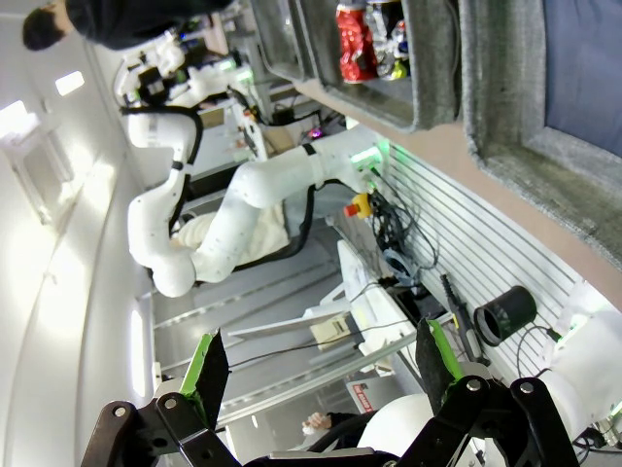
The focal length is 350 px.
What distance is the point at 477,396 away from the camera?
87 mm

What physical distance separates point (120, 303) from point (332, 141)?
2.848 metres

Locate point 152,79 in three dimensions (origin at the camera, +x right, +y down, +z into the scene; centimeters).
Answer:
(-34.8, -36.0, 67.3)

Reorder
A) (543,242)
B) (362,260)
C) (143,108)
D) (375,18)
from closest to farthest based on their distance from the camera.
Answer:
(543,242) < (375,18) < (143,108) < (362,260)

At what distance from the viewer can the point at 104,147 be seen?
380.3 centimetres

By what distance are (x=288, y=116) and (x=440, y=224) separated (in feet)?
5.984

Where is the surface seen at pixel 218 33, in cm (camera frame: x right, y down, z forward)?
(-56.8, -129.8, 189.2)

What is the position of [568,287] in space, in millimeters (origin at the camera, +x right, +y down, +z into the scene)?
(409, 71, 452)

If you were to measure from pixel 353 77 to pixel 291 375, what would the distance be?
3116 millimetres

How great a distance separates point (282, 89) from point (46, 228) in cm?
201.4

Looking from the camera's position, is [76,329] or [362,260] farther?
[76,329]

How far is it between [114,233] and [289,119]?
232.5cm

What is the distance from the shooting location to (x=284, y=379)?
3189mm

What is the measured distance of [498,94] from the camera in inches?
10.83

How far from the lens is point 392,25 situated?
14.87 inches

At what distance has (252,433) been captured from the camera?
260.1 centimetres

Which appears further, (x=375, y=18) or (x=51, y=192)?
(x=51, y=192)

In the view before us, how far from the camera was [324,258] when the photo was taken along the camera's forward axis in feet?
13.748

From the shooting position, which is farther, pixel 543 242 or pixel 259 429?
pixel 259 429

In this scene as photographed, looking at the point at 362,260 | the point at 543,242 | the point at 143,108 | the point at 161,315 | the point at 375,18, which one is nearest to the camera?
the point at 543,242

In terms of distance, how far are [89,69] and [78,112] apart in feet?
3.235

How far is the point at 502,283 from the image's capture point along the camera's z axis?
63.6cm

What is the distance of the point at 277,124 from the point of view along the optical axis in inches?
91.80
